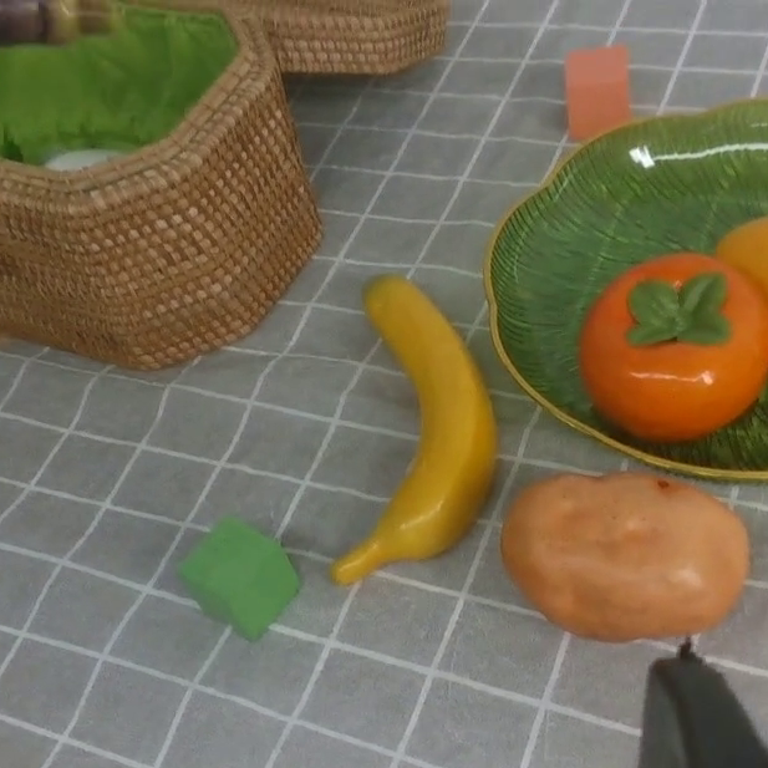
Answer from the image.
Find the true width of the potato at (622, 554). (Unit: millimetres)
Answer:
About 65 mm.
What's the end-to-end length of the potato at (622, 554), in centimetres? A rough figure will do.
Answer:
Roughly 9 cm at its longest.
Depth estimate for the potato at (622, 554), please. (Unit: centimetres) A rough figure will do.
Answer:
Approximately 43 cm.
